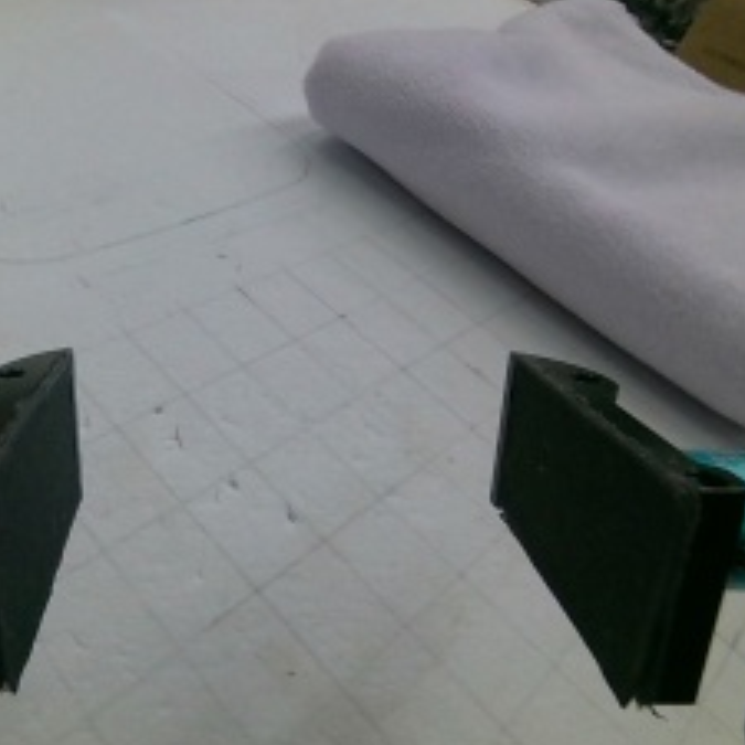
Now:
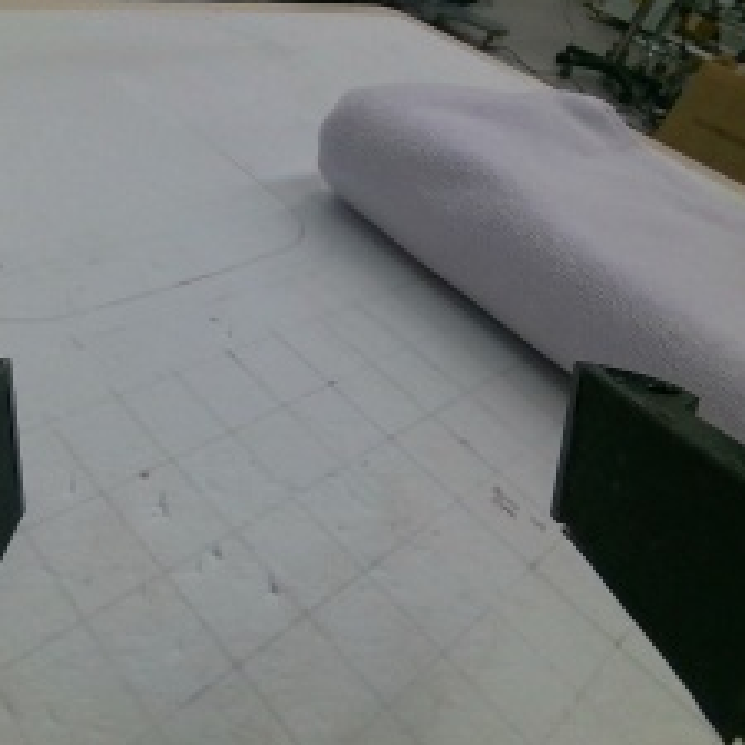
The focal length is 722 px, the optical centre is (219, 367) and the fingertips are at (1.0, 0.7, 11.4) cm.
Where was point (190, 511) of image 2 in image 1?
[205, 444]
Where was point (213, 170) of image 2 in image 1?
[214, 107]
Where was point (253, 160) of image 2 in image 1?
[255, 96]
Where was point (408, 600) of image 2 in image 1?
[425, 525]
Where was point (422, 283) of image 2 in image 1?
[428, 217]
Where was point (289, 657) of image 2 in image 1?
[309, 581]
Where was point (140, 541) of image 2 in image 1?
[157, 474]
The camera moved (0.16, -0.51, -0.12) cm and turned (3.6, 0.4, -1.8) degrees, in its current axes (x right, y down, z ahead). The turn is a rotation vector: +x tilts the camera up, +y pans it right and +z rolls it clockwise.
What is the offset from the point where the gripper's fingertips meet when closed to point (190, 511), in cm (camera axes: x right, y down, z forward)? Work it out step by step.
In image 1: (205, 444)
Lens distortion: small
Corrected for the turn = (205, 444) rotated by (-3.6, -0.4, 1.8) degrees = (197, 490)
Parallax in y = 490 - 511 = -21 px
Pixels from centre = 490 - 367 = 123 px
Depth = (focal length × move down - pixels from centre × move ahead) / parallax = (722 × (-0.51) - 123 × (-0.12)) / (-21) = (-368.22 - (-14.76)) / (-21) = -353.46 / (-21) = 16.8 cm
Right of the camera = (x - centre x) × depth / focal length = (190 - 219) × 16.8 / 722 = -0.7 cm
Down from the camera = (y - centre y) × depth / focal length = (511 - 367) × 16.8 / 722 = 3.4 cm
Offset = (right, down, depth) - fingertips = (-0.7, 3.4, 16.8) - (1.0, 0.7, 11.4) = (-1.7, 2.7, 5.4) cm
Between the fingers? no
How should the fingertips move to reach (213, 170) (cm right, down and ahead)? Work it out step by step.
In image 1: (214, 107)
Lens distortion: small
Corrected for the turn = (214, 107) rotated by (-3.6, -0.4, 1.8) degrees = (216, 157)
Parallax in y = 157 - 170 = -13 px
Pixels from centre = 157 - 367 = -210 px
Depth = (focal length × move down - pixels from centre × move ahead) / parallax = (722 × (-0.51) - (-210) × (-0.12)) / (-13) = (-368.22 - 25.2) / (-13) = -393.42 / (-13) = 30.3 cm
Right of the camera = (x - centre x) × depth / focal length = (213 - 219) × 30.3 / 722 = -0.3 cm
Down from the camera = (y - centre y) × depth / focal length = (170 - 367) × 30.3 / 722 = -8.3 cm
Offset = (right, down, depth) - fingertips = (-0.3, -8.3, 30.3) - (1.0, 0.7, 11.4) = (-1.3, -9.0, 18.9) cm
Between the fingers? no
